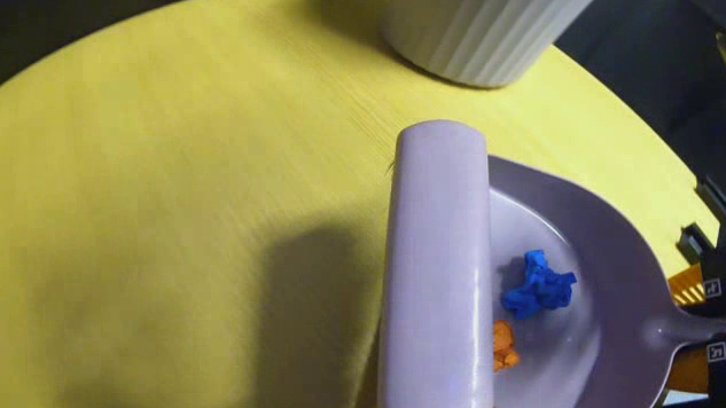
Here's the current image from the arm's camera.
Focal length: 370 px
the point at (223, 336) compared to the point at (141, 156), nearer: the point at (223, 336)
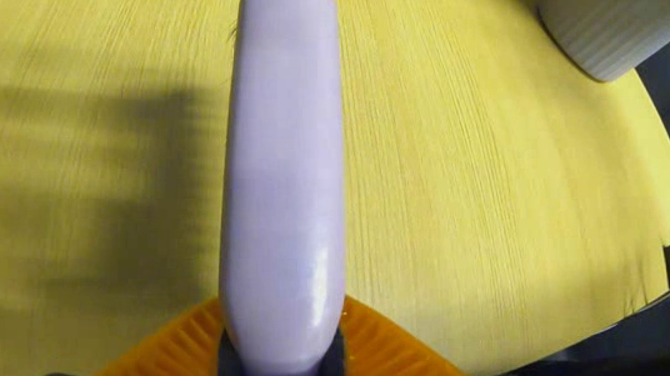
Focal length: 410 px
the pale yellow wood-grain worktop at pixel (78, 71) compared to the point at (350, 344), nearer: the point at (350, 344)
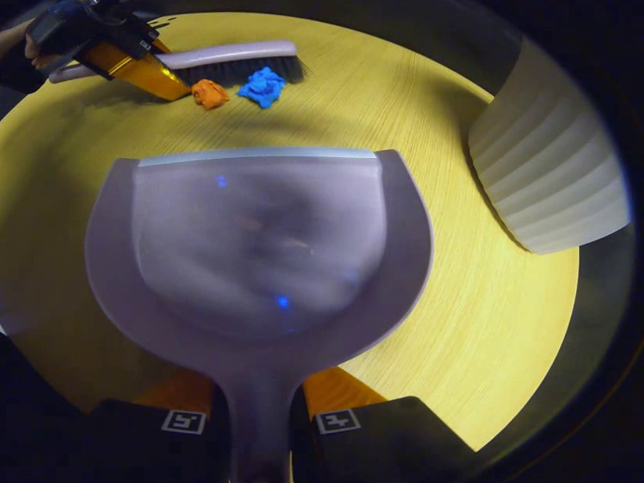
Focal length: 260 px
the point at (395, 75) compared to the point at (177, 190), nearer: the point at (177, 190)
